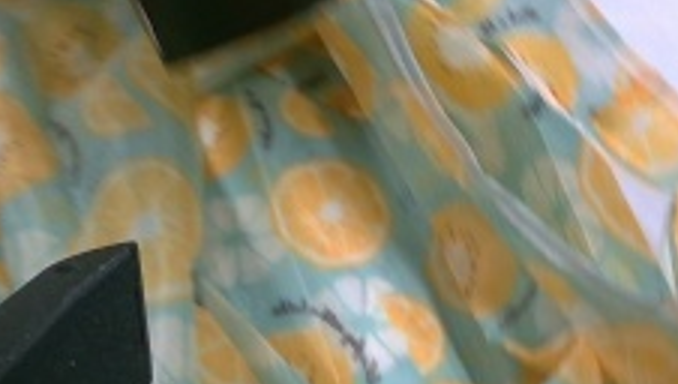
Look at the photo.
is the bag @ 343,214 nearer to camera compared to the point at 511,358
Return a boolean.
false

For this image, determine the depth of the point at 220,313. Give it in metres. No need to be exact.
about 0.22 m

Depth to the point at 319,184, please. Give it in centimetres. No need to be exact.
about 28 cm

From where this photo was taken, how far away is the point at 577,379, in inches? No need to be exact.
about 8 in

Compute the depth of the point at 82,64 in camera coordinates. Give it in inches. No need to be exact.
about 10 in

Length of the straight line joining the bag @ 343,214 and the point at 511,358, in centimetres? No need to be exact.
about 9 cm

